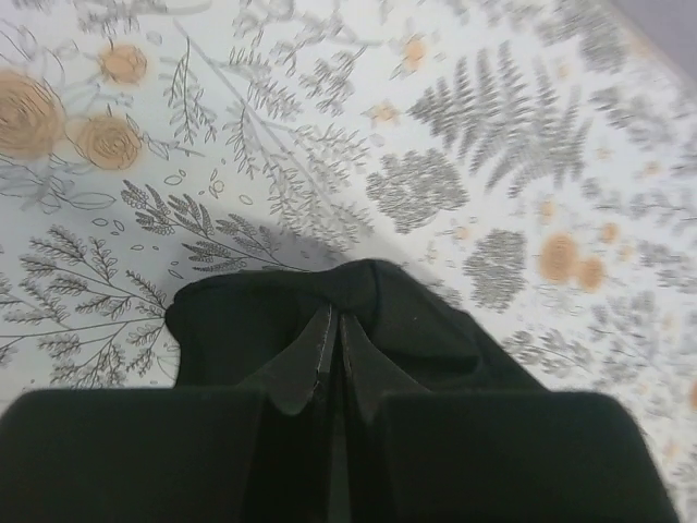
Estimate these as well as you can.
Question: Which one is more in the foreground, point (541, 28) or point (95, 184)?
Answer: point (95, 184)

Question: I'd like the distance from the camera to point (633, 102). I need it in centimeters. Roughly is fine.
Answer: 34 centimeters

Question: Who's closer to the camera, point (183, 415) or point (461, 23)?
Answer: point (183, 415)

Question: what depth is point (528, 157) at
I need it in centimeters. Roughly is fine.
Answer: 31 centimeters

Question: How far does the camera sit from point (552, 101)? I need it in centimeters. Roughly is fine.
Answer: 31 centimeters

